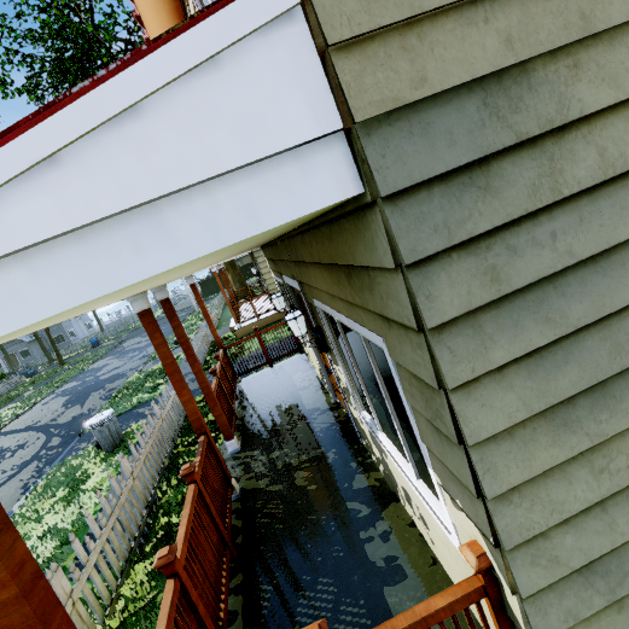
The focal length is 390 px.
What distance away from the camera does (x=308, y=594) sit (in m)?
3.25

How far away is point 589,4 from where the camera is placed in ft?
4.43

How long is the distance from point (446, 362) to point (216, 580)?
3.09m

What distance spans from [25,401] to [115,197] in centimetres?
2845

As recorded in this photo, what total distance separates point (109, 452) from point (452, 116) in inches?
414

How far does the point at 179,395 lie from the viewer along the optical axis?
4.60m

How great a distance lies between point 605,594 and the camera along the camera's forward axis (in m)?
1.76

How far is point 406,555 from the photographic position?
3.25 metres

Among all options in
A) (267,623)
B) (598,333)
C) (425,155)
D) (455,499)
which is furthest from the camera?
(267,623)

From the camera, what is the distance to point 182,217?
1240 mm

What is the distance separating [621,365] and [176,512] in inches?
240

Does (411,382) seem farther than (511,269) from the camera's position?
Yes

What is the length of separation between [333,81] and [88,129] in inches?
30.7

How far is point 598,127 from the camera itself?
1.43 m

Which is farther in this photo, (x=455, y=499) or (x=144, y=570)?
(x=144, y=570)

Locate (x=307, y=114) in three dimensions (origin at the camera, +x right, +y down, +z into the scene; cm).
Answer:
(-2, -66, 125)

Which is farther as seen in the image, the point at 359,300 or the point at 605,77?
the point at 359,300

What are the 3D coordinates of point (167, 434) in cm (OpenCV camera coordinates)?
(-313, 252, 822)

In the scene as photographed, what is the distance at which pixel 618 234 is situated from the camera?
150cm

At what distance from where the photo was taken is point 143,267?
48.8 inches

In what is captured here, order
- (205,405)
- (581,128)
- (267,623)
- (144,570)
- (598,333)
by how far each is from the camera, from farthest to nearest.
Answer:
(205,405)
(144,570)
(267,623)
(598,333)
(581,128)

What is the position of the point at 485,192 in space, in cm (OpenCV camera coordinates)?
(61, -44, 138)

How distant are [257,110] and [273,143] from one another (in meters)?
0.11
